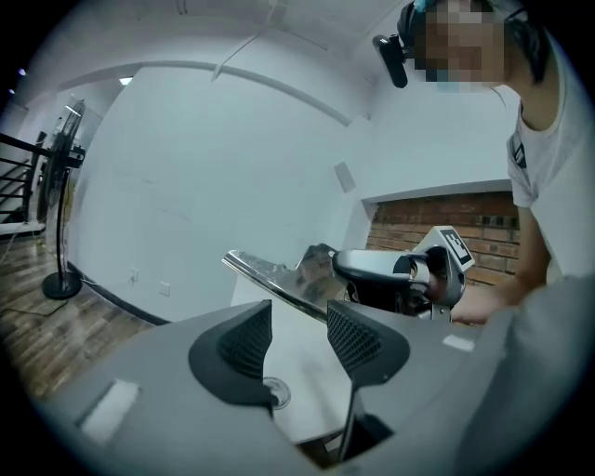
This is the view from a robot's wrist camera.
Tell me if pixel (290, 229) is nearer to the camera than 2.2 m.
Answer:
yes
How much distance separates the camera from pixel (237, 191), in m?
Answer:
0.832 m
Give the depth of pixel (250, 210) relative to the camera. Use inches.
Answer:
34.3 in
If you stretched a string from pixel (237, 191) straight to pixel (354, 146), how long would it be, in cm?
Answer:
92.3 cm
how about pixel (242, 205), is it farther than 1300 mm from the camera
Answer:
no
